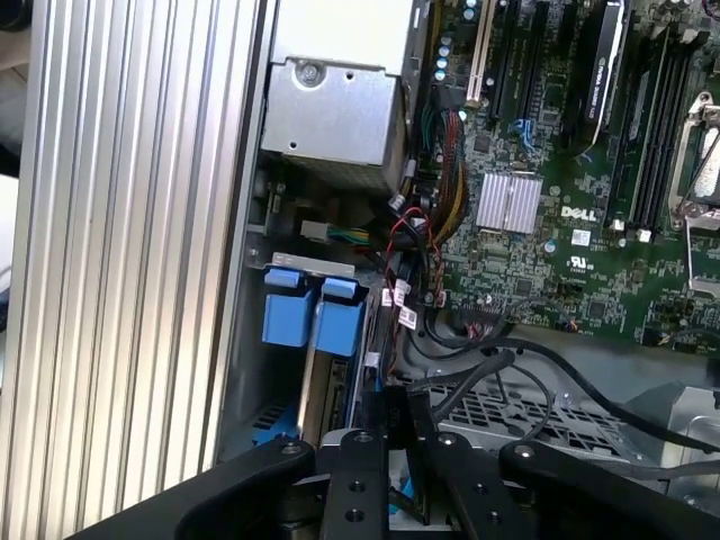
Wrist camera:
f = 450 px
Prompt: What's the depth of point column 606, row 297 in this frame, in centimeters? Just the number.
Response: 34.3

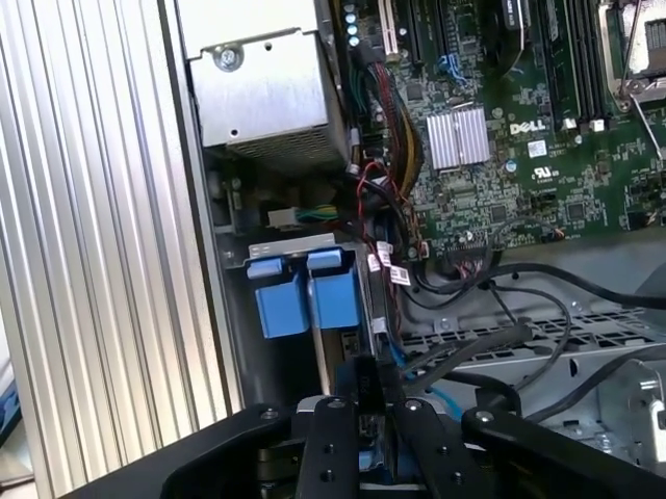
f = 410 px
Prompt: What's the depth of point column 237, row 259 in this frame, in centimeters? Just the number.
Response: 21.6

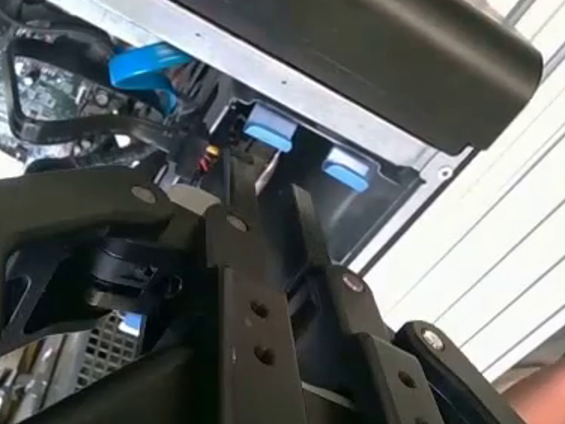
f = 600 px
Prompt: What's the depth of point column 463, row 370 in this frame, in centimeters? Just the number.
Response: 11.4

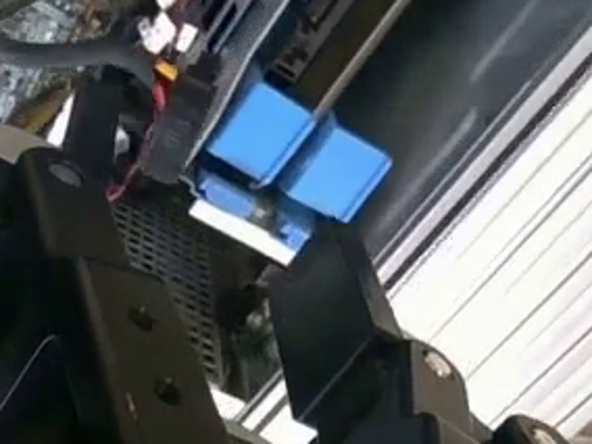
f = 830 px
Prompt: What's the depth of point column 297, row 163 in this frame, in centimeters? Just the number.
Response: 25.7

